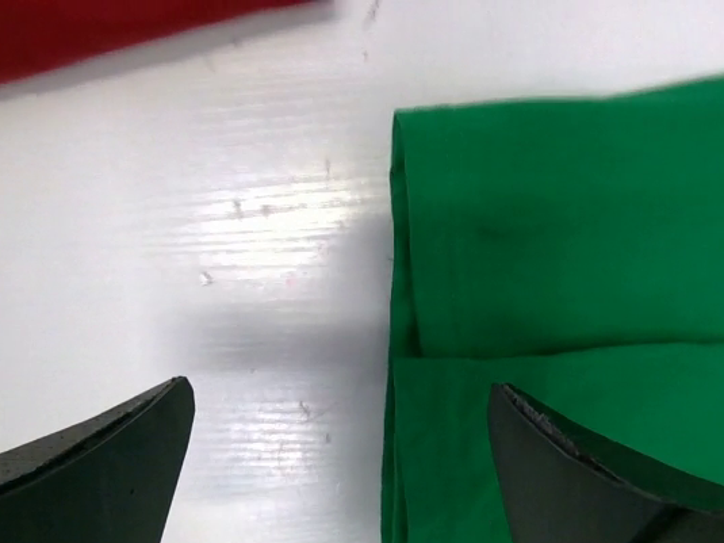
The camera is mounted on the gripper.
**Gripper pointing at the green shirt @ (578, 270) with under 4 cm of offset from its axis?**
no

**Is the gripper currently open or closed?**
It is open.

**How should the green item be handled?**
Grasp a folded edge gently.

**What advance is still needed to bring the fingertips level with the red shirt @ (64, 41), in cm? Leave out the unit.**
10.5

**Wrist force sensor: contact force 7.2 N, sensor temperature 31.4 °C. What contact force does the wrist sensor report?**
The wrist sensor reports a contact force of 7.2 N.

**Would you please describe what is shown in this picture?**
The picture shows a folded green cloth and part of a red item on a shiny white surface, with two dark gripper fingers at the lower edge.

